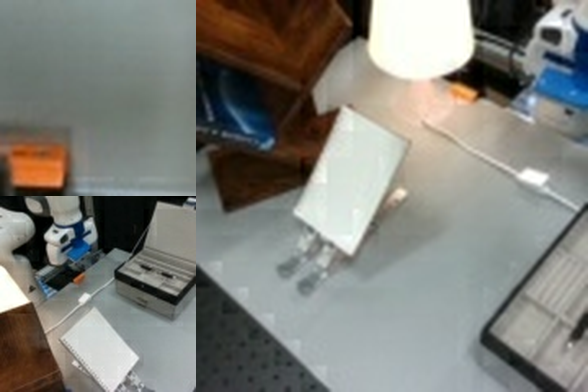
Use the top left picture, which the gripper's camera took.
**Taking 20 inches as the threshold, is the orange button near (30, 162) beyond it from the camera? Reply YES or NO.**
NO

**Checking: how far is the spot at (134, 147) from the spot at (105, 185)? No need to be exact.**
1 inch

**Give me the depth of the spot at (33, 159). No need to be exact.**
8 inches

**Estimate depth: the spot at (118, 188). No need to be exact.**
9 inches

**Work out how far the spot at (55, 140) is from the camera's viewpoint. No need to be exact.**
9 inches

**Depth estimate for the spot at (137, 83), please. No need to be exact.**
8 inches

